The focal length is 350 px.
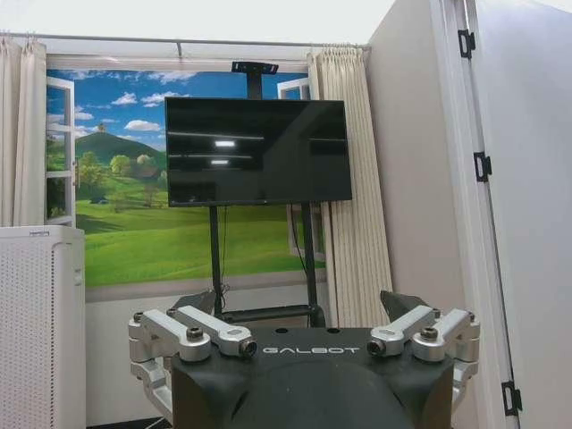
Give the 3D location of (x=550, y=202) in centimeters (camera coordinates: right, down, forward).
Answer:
(112.2, -6.1, 144.8)

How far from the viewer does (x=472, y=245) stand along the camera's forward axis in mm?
1380

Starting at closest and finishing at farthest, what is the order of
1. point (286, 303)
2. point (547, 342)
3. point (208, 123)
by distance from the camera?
point (547, 342) < point (208, 123) < point (286, 303)

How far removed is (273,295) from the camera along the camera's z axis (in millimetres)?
2003

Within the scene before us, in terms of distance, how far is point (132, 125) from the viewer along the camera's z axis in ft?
6.460

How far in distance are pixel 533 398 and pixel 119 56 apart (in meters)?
2.576

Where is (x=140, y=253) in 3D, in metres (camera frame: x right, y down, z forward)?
(-0.774, 0.199, 1.908)

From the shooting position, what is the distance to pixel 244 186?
1786 millimetres

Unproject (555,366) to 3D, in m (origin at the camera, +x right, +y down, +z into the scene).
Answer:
(1.076, 0.591, 1.368)

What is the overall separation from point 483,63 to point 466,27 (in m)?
0.188

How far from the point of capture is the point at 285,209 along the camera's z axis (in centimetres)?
206.3

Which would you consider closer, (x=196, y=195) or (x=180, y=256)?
(x=196, y=195)

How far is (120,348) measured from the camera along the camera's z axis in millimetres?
1843

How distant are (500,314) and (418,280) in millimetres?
439

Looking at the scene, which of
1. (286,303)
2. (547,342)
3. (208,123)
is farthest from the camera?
(286,303)

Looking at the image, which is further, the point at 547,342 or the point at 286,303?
the point at 286,303

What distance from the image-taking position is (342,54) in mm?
2092

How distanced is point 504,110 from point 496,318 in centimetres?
85.7

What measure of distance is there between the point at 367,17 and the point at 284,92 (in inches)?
26.09

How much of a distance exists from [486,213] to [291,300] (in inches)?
43.46

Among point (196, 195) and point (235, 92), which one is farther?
point (235, 92)

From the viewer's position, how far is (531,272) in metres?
1.392

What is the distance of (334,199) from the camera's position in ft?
6.167
